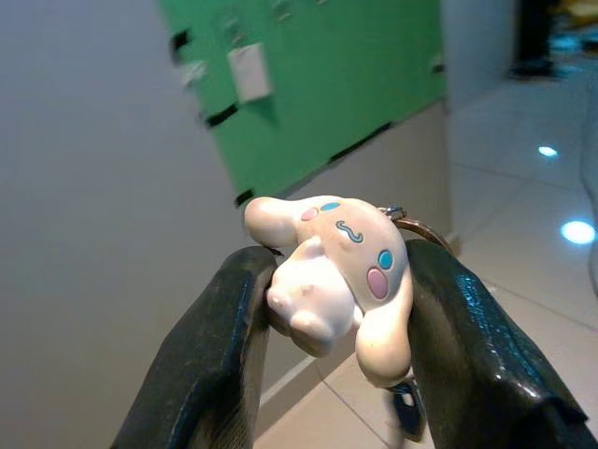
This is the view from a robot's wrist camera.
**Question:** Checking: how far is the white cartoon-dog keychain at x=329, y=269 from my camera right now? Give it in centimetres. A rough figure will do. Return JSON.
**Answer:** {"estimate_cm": 8}

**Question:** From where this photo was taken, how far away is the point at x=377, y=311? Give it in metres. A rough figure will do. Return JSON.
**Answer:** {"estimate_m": 0.08}

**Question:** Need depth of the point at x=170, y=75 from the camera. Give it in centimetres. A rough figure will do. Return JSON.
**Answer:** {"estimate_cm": 55}

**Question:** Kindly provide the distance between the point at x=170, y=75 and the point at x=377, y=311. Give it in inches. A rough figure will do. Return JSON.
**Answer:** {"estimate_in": 22}

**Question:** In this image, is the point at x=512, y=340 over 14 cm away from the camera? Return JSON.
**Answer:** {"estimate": false}

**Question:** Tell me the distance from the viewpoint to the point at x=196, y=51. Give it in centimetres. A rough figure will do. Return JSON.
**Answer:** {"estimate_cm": 55}

